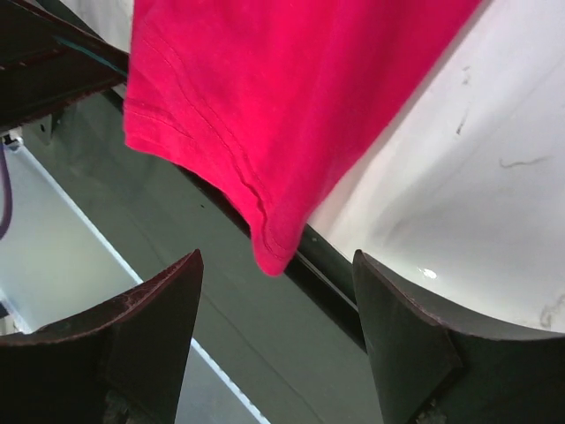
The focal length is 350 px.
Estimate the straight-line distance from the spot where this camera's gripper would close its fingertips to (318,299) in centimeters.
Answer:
5.0

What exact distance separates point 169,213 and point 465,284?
0.178m

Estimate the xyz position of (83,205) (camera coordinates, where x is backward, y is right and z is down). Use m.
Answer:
(-0.290, -0.167, -0.006)

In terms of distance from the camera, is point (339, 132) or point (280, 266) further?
point (280, 266)

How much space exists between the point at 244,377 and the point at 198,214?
123 millimetres

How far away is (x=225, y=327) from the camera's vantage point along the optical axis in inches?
9.33

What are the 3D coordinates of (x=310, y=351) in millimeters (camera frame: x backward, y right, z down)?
(-200, 17, 80)

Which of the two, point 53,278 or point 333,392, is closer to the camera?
point 333,392

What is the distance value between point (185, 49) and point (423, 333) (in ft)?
0.523

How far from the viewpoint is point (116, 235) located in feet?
0.903

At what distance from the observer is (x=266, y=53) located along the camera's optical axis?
14.6cm

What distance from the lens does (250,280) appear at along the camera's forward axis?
0.209 meters

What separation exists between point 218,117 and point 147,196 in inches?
3.83

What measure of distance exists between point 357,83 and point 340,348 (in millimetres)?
136

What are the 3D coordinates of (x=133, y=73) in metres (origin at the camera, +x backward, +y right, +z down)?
(-0.188, -0.081, -0.076)

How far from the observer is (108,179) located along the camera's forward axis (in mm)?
257

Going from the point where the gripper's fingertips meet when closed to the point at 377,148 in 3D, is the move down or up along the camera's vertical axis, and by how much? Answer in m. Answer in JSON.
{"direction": "up", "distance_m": 0.047}

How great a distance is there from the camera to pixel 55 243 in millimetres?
355

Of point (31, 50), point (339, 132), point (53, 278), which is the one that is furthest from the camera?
point (53, 278)

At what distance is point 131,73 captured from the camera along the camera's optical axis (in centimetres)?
18.9

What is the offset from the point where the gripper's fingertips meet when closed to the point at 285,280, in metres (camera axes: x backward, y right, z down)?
(-0.045, 0.005, 0.017)

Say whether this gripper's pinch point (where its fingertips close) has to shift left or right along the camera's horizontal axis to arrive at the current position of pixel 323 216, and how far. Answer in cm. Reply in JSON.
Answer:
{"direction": "right", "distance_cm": 2.2}

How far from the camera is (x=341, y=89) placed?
0.123m

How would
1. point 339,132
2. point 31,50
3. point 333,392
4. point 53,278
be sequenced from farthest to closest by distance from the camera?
1. point 53,278
2. point 333,392
3. point 31,50
4. point 339,132

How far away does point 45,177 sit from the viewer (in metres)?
0.316

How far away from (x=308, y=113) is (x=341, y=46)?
2.7 centimetres

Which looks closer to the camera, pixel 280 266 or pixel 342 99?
pixel 342 99
